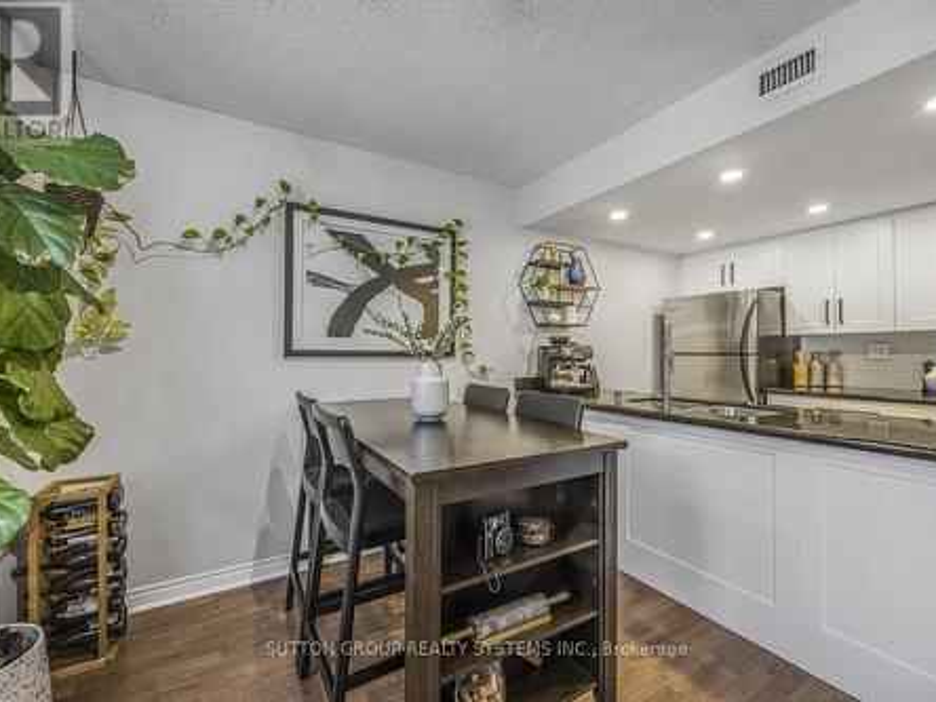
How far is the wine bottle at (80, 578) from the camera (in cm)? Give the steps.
Edges: (45, 581), (126, 579)
Actual size: about 31.1 cm
Apparent size = sqrt((126 - 45)^2 + (581 - 579)^2) = 81 px
Focal length: about 440 px
Depth = focal length * actual size / apparent size = 440 * 31.1 / 81 = 168.9 cm
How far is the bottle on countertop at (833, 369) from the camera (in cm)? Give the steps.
Edges: (832, 351), (835, 392)
Actual size: about 34.7 cm
Apparent size = sqrt((835 - 832)^2 + (392 - 351)^2) = 41 px
Depth = focal length * actual size / apparent size = 440 * 34.7 / 41 = 372.4 cm
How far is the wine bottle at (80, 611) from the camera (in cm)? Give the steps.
Edges: (46, 611), (126, 612)
Actual size: about 30.4 cm
Apparent size = sqrt((126 - 46)^2 + (612 - 611)^2) = 80 px
Depth = focal length * actual size / apparent size = 440 * 30.4 / 80 = 167.2 cm
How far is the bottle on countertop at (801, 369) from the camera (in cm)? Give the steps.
Edges: (800, 351), (800, 391)
Actual size: about 33.3 cm
Apparent size = 391 - 351 = 40 px
Depth = focal length * actual size / apparent size = 440 * 33.3 / 40 = 366.3 cm
